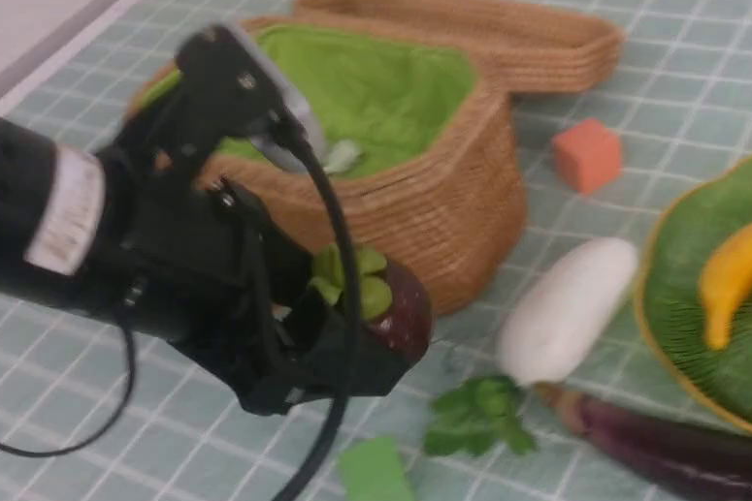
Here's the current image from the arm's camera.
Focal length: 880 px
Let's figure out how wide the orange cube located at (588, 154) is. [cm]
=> Roughly 5.2 centimetres
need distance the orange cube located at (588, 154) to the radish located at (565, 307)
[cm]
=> Roughly 16.5 centimetres
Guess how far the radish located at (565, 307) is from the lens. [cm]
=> Roughly 53.9 centimetres
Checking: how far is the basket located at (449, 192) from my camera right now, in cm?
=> Roughly 54.5 centimetres
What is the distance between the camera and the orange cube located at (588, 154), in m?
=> Roughly 0.650 metres
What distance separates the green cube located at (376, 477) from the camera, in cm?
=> Roughly 50.6 centimetres
